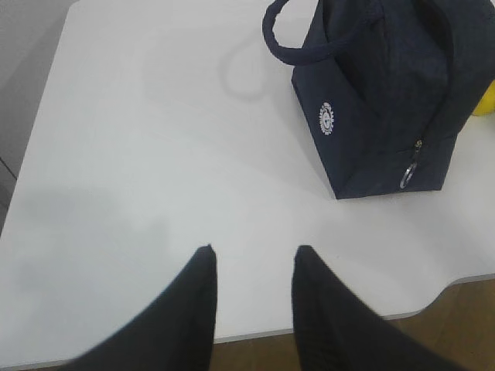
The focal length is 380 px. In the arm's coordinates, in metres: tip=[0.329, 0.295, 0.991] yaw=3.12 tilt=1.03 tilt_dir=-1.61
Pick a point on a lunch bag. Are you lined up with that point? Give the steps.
Lunch bag: pixel (387, 93)
Spot straight below the gripper: below the picture
Gap right in the picture ~ 0.117 m
Gap up in the picture ~ 0.205 m
Picture right, in the arm's axes = (cos(yaw), sin(yaw)) = (cos(3.12), sin(3.12)) = (-1.000, 0.022)
Picture up, in the arm's axes = (-sin(yaw), cos(yaw)) = (-0.022, -1.000)
Move = gap right * picture right + gap up * picture up = 0.117 * (-1.000, 0.022) + 0.205 * (-0.022, -1.000) = (-0.122, -0.202) m
Target = tip + move = (0.329, 0.295) + (-0.122, -0.202) = (0.207, 0.093) m
Distance to move = sqrt((-0.122)**2 + (-0.202)**2) = 0.236 m
Lined up (within 0.02 m)? 0.236 >= 0.02, so no
